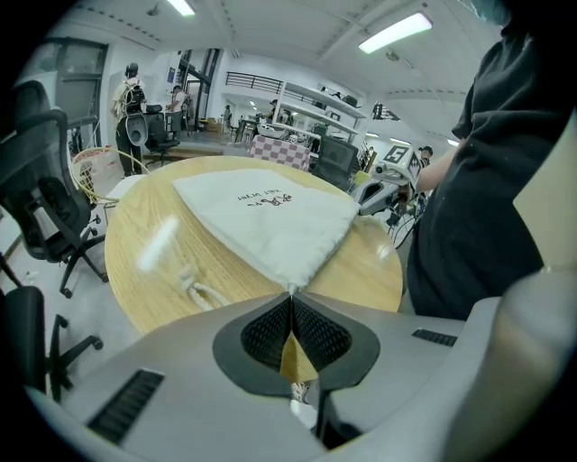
> The surface at column 242, row 233 and the surface at column 224, row 161: which is further from the camera? Return JSON.
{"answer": "surface at column 224, row 161"}
> The surface at column 221, row 181 and the surface at column 255, row 153: which is further from the camera? Return JSON.
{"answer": "surface at column 255, row 153"}
> The surface at column 340, row 145 and the surface at column 195, row 195: which is further from the camera? Return JSON.
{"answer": "surface at column 340, row 145"}
> Next, the distance between the surface at column 224, row 161 and the surface at column 195, row 195. I need it in centimetres. Return JSON.
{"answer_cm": 23.7}
